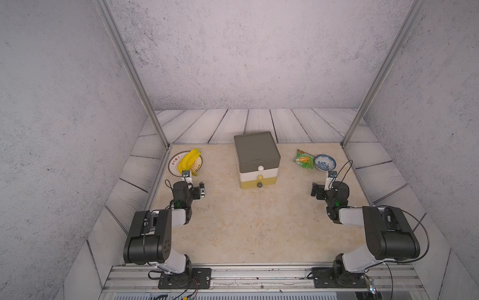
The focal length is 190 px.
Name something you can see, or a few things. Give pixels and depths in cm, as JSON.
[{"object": "grey top drawer", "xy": [256, 151], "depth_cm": 91.1}, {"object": "yellow bottom drawer", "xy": [260, 183], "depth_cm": 99.8}, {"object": "white middle drawer", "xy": [268, 173], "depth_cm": 94.5}, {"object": "green snack packet", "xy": [304, 159], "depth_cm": 108.3}, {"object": "blue white ceramic bowl", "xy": [322, 162], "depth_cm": 111.7}, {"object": "three-tier drawer cabinet", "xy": [258, 154], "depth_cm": 89.6}]
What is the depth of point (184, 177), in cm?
81.2
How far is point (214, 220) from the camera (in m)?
0.907
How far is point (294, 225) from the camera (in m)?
0.894
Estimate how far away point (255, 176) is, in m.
0.940
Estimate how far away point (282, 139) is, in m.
1.259
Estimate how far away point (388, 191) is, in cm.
90.5
